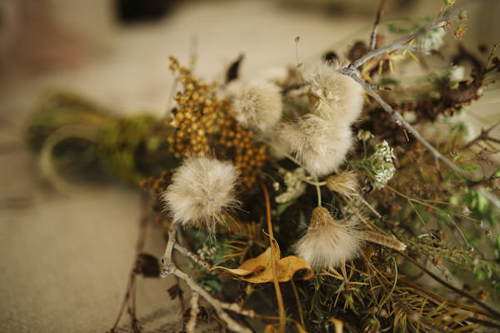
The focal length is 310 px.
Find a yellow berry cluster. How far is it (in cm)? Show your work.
Location: (212, 126)
Edges: (170, 57), (255, 181)
Size in the image = sqrt((255 - 170)**2 + (181 - 57)**2) = 150 px
Physical size ~ 7.4 cm
Distance = focal length * physical size / size in the image = 310 * 7.4 / 150 = 15.3 cm
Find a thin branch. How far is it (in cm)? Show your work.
Location: (404, 121)
Edges: (342, 68), (469, 180)
Size in the image = sqrt((469 - 342)**2 + (180 - 68)**2) = 169 px
Physical size ~ 6.5 cm
Distance = focal length * physical size / size in the image = 310 * 6.5 / 169 = 11.9 cm
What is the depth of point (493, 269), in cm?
12.2
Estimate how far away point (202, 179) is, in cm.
13.2
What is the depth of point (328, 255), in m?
0.123
